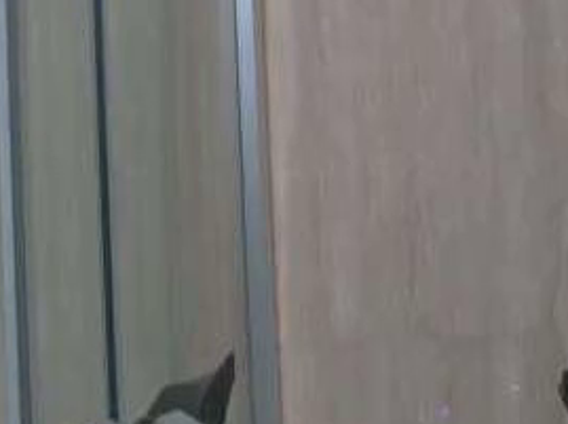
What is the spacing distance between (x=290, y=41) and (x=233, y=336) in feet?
0.988

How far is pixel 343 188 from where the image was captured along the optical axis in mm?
901

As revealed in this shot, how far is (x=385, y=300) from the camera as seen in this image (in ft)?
2.899

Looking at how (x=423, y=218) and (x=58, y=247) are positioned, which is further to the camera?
(x=423, y=218)

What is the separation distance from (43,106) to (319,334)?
49.4 centimetres

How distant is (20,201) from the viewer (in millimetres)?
455

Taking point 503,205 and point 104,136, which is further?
point 503,205

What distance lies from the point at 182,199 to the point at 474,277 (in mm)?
372

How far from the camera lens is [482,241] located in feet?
2.815

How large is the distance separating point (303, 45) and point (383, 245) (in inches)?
8.99

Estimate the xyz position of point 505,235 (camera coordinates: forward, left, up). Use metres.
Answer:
(0.852, -0.284, -0.023)

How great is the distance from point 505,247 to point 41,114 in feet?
1.913

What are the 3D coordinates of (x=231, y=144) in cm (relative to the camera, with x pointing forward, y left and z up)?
(90.1, 6.7, 6.6)

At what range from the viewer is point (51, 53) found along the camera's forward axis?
505 millimetres

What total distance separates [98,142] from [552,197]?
1.876ft

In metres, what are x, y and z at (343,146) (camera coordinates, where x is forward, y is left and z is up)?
(0.902, -0.079, 0.065)

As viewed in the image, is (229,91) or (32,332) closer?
(32,332)

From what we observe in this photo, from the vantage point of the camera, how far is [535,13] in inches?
33.37

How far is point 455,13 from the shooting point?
871 mm

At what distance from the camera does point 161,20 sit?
690 mm

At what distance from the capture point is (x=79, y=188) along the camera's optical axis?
51.5 centimetres
